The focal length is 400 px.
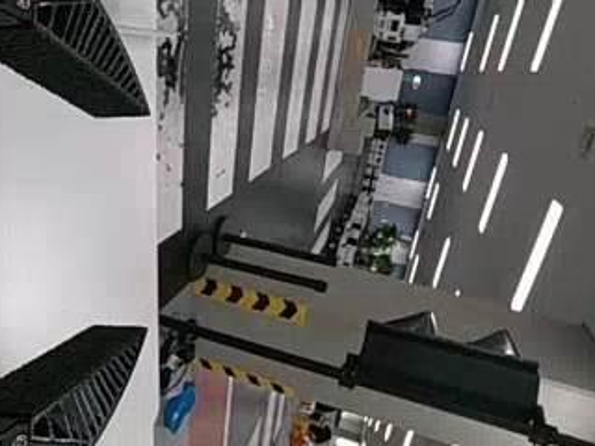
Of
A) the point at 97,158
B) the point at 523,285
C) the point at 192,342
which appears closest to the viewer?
the point at 97,158

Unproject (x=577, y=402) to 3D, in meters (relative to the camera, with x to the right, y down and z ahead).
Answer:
(1.569, 1.009, 2.267)

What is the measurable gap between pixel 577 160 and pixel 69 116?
4.226 metres

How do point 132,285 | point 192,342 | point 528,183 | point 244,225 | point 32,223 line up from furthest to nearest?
point 528,183, point 244,225, point 192,342, point 132,285, point 32,223

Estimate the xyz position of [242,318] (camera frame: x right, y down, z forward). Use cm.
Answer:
(-37.7, 65.8, 276.5)

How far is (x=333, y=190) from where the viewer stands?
340.29 inches

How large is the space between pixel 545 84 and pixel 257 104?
388.6 centimetres

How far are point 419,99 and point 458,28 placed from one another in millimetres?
2432

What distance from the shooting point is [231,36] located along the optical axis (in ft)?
8.081

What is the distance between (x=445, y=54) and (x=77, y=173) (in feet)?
48.694

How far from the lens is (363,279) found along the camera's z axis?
3.134m

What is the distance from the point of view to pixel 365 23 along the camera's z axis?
669.9 cm

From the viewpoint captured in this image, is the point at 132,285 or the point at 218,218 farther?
the point at 218,218

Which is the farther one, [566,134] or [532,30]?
[532,30]

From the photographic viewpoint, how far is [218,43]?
2315 millimetres

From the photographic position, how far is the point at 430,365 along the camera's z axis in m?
1.711

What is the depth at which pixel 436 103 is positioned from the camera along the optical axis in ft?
45.246

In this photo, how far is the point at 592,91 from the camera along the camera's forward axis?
11.934ft

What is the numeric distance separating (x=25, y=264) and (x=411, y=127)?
48.337ft

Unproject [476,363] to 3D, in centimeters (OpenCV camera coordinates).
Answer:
(74.5, 58.5, 167.9)

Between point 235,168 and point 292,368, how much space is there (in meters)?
1.495

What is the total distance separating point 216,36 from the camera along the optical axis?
2.281 m
